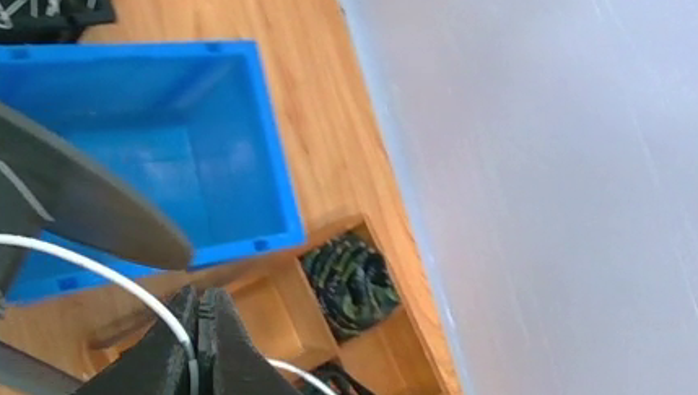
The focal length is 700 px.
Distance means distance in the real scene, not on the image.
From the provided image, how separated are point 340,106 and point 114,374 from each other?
0.612 m

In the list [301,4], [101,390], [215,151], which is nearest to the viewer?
[101,390]

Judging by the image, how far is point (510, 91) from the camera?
2.037 feet

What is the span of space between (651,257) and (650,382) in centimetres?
10.0

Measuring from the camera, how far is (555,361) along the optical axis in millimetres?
636

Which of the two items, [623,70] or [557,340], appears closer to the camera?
[623,70]

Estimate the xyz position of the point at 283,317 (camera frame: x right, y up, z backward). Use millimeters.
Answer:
(-57, -103, -595)

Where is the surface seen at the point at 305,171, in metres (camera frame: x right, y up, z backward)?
(-0.042, 0.024, -0.649)

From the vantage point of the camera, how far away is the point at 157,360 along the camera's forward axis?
0.096 meters

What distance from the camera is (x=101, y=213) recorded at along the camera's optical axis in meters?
0.228

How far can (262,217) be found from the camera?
507 mm

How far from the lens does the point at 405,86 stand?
70.0 cm

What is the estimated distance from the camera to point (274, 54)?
657mm

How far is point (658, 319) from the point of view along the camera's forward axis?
565mm

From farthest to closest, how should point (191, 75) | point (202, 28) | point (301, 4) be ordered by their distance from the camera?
point (301, 4) → point (202, 28) → point (191, 75)

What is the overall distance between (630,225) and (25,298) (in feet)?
1.440

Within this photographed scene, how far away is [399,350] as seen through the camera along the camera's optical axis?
2.126 ft

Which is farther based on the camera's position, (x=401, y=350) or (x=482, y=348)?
(x=482, y=348)

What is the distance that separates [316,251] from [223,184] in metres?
0.096

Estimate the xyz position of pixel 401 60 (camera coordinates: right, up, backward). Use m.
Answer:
(0.047, 0.132, -0.698)

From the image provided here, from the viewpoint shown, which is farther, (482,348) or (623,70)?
(482,348)

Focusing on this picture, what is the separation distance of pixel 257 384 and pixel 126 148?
1.589 ft

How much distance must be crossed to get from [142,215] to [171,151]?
360 mm
